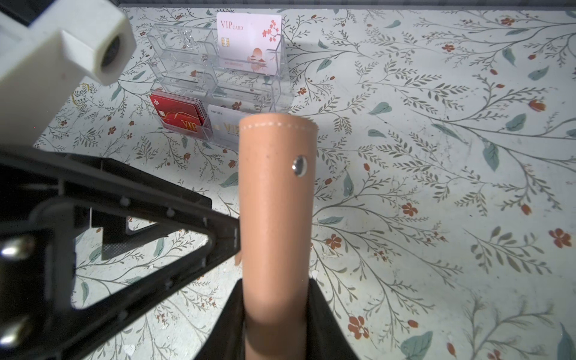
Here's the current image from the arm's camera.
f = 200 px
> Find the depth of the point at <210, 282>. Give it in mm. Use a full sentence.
From the viewpoint of this photo, the point at <210, 282> is 235 mm away.
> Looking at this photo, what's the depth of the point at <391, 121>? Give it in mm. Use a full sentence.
The point at <391, 121> is at a depth of 271 mm.
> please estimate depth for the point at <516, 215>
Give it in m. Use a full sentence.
From where the picture was taken, the point at <516, 215> is about 0.205 m away.
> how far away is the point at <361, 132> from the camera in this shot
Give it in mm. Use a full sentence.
The point at <361, 132> lies at roughly 273 mm from the camera.
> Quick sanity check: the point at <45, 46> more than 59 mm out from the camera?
yes
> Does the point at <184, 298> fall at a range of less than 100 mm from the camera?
no
